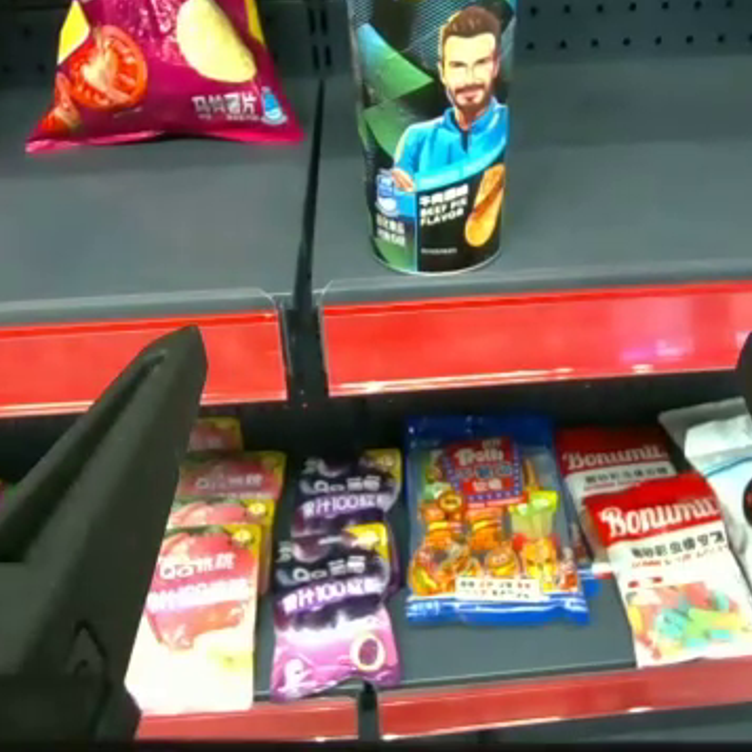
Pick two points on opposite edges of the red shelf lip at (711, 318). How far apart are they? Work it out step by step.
Physical span ≈ 3.9 cm
Edges: (709, 282), (714, 368)
Span in the image = √((714 − 709)² + (368 − 282)²) = 86 px
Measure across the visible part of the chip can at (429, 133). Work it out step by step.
Physical span ≈ 5.9 cm
Edges: (361, 133), (506, 133)
Span in the image = 506 − 361 = 145 px
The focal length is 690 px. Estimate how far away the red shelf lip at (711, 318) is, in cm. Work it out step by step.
Distance from the camera = focal length × physical span ÷ span in the image = 690 × 3.9 ÷ 86 = 31.3 cm
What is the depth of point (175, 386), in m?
0.110
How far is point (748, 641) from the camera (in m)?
0.607
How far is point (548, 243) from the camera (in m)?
0.323
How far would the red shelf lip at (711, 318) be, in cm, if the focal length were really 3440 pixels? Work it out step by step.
Distance from the camera = focal length × physical span ÷ span in the image = 3440 × 3.9 ÷ 86 = 156.0 cm
